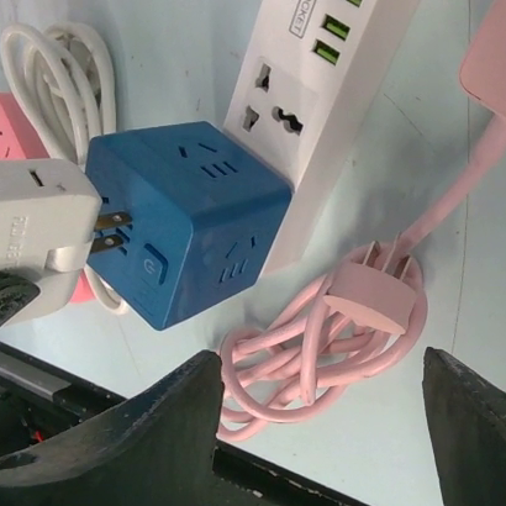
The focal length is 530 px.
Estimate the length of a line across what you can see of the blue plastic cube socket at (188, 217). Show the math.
Real size ~ 8.2 cm
Edge pixels: (186, 124), (191, 316)
Size in pixels = sqrt((191 - 186)**2 + (316 - 124)**2) = 192 px
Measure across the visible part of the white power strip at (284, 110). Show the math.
Real size ~ 5.6 cm
Edge pixels: (236, 88), (353, 141)
Size in pixels = sqrt((353 - 236)**2 + (141 - 88)**2) = 128 px
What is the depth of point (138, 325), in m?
0.384
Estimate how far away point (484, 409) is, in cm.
9.7
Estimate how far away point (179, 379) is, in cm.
11.6
